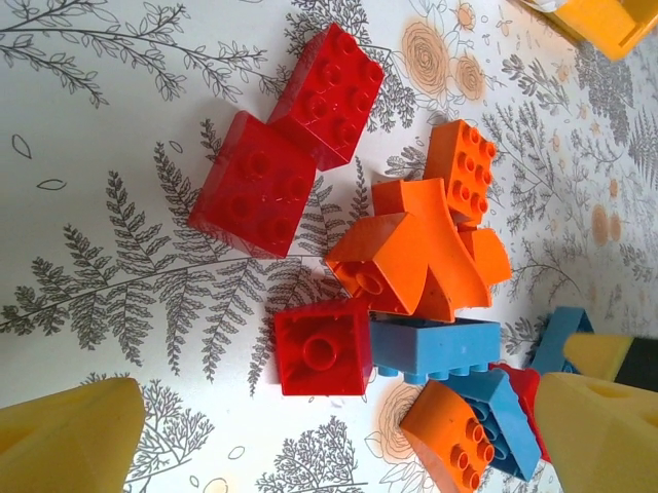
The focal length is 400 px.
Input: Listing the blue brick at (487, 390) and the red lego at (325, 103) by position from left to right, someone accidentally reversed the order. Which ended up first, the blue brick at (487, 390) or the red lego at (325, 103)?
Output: the blue brick
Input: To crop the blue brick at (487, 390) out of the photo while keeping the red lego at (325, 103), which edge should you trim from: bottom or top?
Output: bottom
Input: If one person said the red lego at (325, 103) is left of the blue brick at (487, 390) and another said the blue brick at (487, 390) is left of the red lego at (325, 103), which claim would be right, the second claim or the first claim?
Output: the first claim
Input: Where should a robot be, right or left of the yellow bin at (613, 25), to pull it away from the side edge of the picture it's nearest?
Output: left
